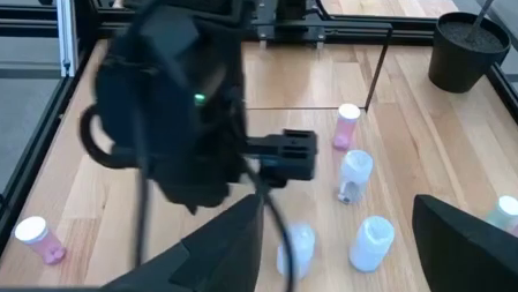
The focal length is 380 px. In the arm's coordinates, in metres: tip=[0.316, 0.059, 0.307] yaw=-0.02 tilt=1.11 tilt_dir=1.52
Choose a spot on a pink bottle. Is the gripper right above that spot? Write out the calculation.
Pink bottle: pixel (32, 232)
Going straight down, the gripper lands: below the image
Gap right in the image ~ -0.256 m
Gap up in the image ~ 0.125 m
Image right, in the arm's axes = (cos(yaw), sin(yaw)) = (cos(-0.02), sin(-0.02)) = (1.000, -0.020)
Image up, in the arm's axes = (-sin(yaw), cos(yaw)) = (0.020, 1.000)
Move = gap right * image right + gap up * image up = -0.256 * (1.000, -0.020) + 0.125 * (0.020, 1.000) = (-0.254, 0.130) m
Target = tip + move = (0.316, 0.059) + (-0.254, 0.130) = (0.062, 0.189) m
Distance to move = sqrt((-0.254)**2 + 0.130**2) = 0.285 m
Lined up (within 0.02 m)? 0.285 >= 0.02, so no
